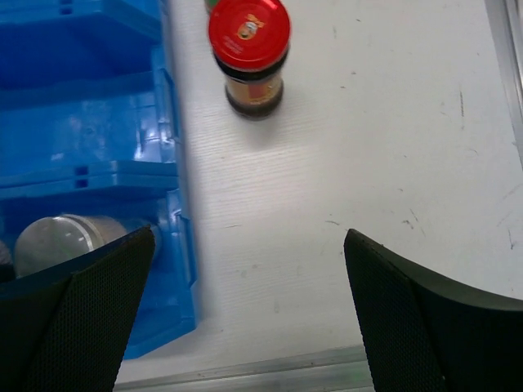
Check which is nearer my gripper tips — the metal rail at (327, 368) or the red-lidded jar at (249, 53).
The red-lidded jar.

